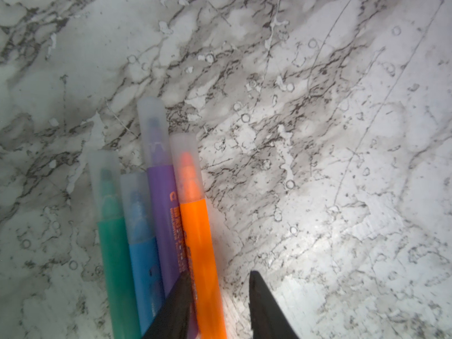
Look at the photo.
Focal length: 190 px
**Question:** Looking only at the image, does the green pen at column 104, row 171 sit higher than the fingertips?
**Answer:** yes

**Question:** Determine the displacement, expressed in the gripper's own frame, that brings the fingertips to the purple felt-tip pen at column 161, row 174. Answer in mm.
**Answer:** 31 mm left, 39 mm up and 32 mm forward

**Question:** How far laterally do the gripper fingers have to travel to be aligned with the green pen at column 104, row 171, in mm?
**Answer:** 68 mm left

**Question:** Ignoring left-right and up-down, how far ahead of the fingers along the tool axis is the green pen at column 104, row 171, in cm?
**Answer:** around 3.9 cm

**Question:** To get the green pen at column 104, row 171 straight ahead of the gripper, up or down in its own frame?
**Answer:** up

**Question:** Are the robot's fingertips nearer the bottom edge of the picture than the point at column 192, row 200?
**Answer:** yes

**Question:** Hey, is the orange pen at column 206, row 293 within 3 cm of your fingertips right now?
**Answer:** yes

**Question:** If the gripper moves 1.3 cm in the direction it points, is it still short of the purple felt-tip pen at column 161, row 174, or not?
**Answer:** yes

